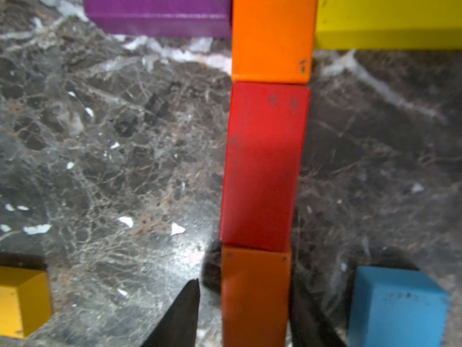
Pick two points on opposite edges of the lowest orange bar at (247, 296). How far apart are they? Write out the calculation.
True span: about 2.8 cm
Endpoints: (221, 296), (288, 297)
Apparent span = sqrt((288 - 221)^2 + (297 - 296)^2) = 67 px
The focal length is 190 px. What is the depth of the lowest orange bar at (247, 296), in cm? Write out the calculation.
Distance from the camera = focal length * true span / apparent span = 190 * 2.8 / 67 = 7.9 cm
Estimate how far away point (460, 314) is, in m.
0.087
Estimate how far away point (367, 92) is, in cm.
8.0
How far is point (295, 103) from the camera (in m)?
0.071
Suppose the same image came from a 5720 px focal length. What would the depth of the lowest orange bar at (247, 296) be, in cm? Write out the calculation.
Distance from the camera = focal length * true span / apparent span = 5720 * 2.8 / 67 = 239.0 cm
